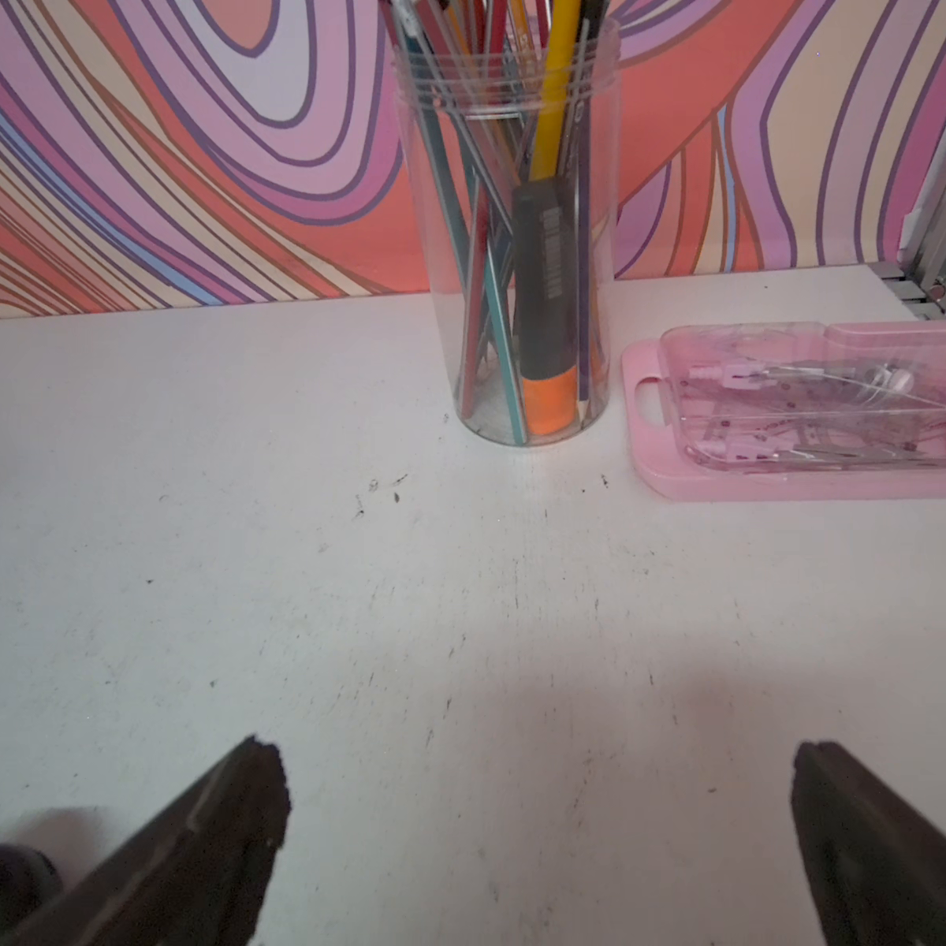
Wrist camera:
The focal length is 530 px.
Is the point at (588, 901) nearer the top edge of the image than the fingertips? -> no
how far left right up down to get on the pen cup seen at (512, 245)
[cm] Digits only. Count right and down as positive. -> (-1.8, -6.8)
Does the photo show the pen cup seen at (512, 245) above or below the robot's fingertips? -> above
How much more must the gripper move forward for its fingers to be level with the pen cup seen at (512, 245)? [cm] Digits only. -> 17.3
